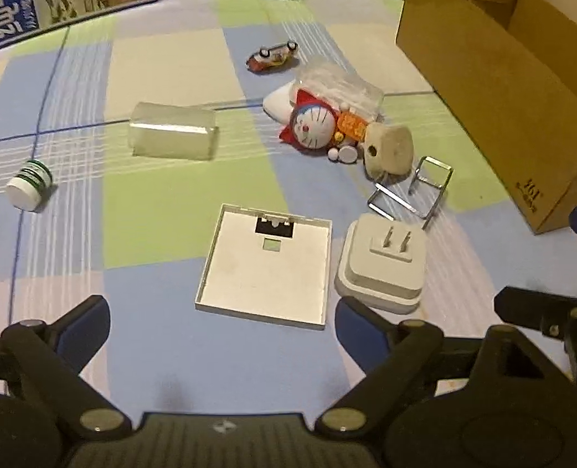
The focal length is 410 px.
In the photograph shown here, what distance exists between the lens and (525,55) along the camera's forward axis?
0.302m

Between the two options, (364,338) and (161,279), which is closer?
(364,338)

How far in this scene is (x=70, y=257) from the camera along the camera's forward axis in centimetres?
27.5

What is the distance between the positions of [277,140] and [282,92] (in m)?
0.057

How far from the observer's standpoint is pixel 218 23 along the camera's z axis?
1.649 feet

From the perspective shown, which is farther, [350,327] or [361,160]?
[361,160]

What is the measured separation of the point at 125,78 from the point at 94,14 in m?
0.184

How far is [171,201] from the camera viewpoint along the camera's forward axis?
0.319 meters

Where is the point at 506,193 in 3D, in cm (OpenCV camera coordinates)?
(22.2, -3.6, 37.5)

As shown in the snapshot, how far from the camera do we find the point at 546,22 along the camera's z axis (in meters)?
0.452

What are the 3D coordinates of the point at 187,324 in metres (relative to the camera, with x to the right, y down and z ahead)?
(-0.065, 0.060, 0.260)

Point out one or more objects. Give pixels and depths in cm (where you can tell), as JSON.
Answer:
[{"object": "flat white tray", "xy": [265, 270], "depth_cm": 29.1}, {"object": "clear packet", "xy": [337, 91]}]

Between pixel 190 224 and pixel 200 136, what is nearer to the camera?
pixel 190 224

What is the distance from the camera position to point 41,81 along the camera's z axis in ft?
1.289

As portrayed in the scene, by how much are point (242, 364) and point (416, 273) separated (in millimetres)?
130

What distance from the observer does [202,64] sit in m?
0.440

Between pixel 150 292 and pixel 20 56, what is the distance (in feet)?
1.307

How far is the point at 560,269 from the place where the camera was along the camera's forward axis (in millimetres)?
326
